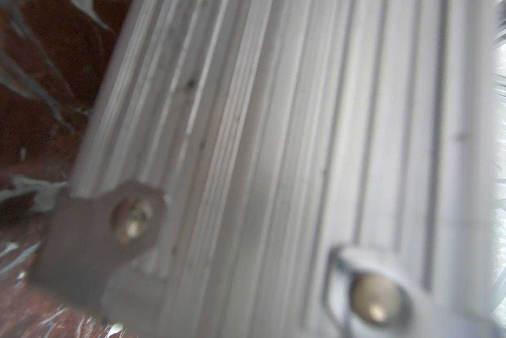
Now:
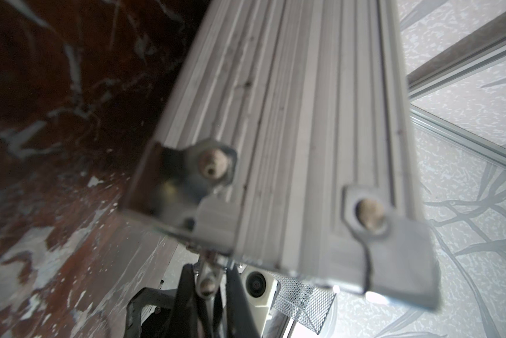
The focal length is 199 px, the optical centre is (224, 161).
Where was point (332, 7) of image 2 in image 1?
out of view
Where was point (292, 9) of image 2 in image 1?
out of view
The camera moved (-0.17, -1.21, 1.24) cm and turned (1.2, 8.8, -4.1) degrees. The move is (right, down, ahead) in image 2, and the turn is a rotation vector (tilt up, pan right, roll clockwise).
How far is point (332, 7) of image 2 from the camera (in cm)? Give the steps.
Same point in image 1: out of view, so can't triangulate
Depth ≈ 7.8 cm
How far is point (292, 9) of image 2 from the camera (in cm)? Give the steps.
Same point in image 1: out of view, so can't triangulate
Depth ≈ 7.7 cm
